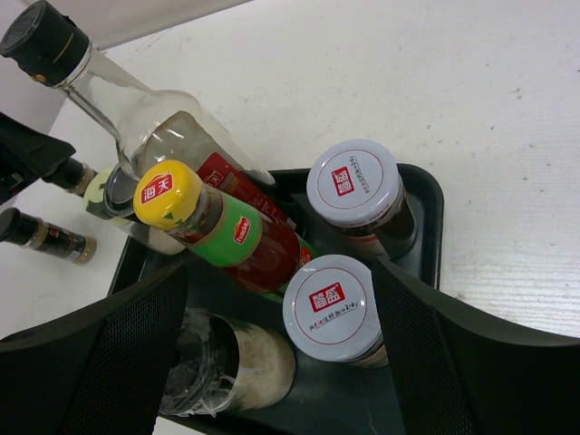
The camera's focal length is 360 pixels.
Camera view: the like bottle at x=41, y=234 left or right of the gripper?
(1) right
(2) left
(2)
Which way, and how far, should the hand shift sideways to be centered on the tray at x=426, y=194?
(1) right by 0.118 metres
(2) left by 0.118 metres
(1)
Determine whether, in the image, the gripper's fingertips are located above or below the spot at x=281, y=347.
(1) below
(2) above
(2)
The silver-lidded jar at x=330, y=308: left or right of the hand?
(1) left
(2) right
(2)
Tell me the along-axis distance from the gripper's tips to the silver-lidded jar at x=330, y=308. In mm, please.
12 millimetres
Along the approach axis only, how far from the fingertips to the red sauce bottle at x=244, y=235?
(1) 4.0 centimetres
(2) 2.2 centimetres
(1)
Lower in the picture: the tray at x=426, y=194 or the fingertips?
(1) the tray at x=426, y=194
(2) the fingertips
(2)
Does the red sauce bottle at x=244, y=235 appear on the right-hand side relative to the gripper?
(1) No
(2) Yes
(1)
